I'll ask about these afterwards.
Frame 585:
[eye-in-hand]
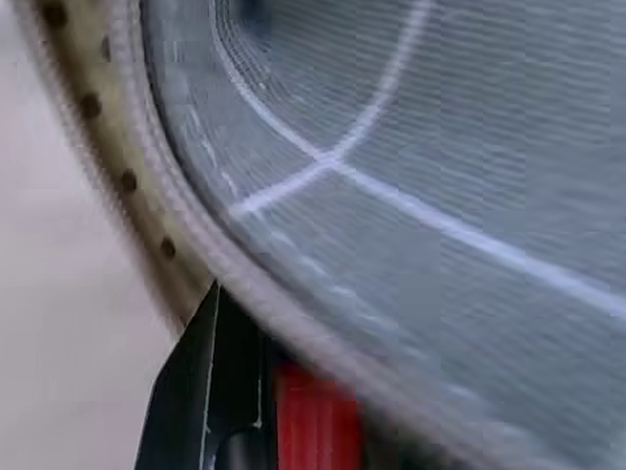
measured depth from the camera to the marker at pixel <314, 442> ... 0.074 metres.
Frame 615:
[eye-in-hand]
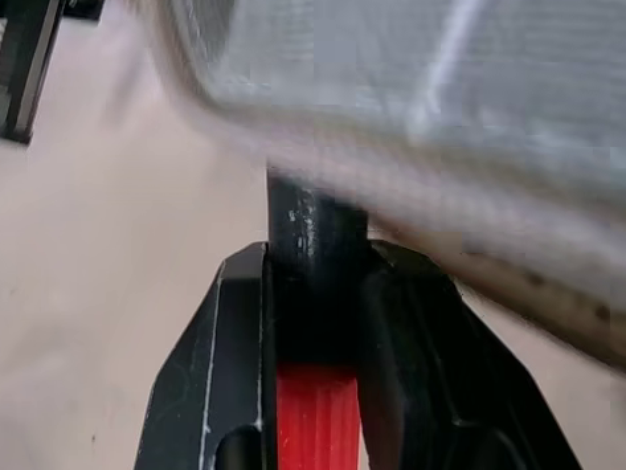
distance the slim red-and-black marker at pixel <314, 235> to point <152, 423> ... 0.035 metres.
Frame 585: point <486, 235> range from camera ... 0.065 metres.
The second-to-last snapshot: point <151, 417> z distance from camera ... 0.065 metres.
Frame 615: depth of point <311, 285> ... 0.082 metres.
